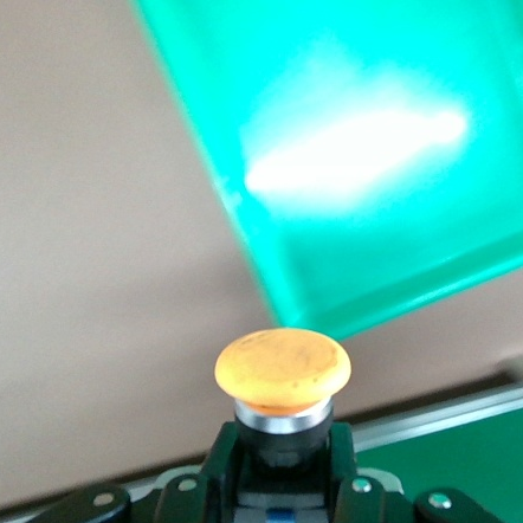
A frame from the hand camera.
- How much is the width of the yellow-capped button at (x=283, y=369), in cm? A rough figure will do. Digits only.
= 4
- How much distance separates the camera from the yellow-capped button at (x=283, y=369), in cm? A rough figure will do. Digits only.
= 13
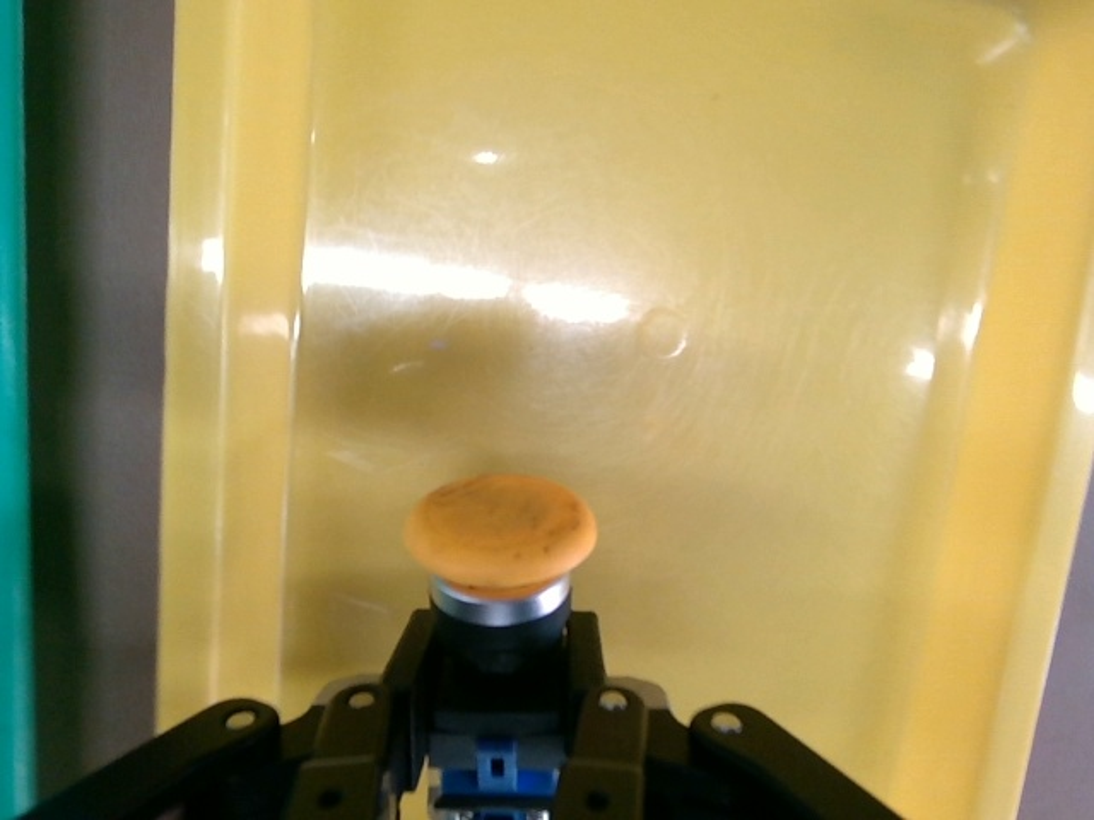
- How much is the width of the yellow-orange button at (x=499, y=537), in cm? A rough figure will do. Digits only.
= 4
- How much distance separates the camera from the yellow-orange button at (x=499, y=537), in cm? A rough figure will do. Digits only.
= 13
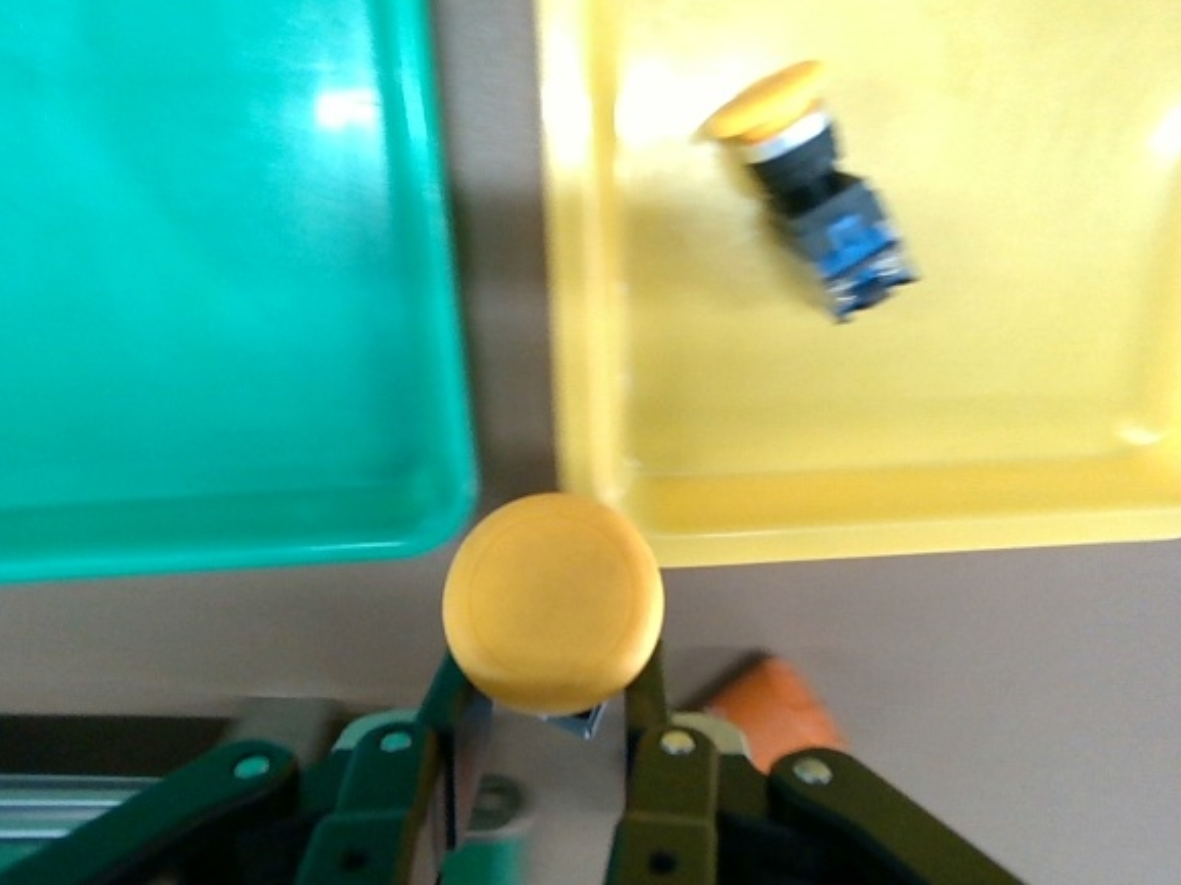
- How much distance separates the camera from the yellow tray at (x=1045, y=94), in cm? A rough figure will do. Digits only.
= 27
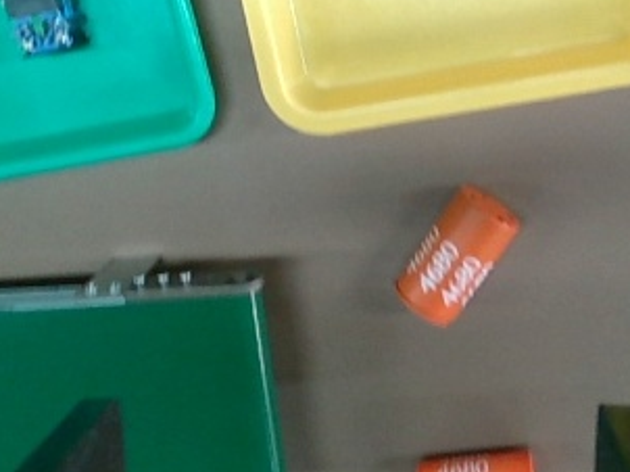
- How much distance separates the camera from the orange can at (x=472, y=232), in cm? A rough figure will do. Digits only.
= 50
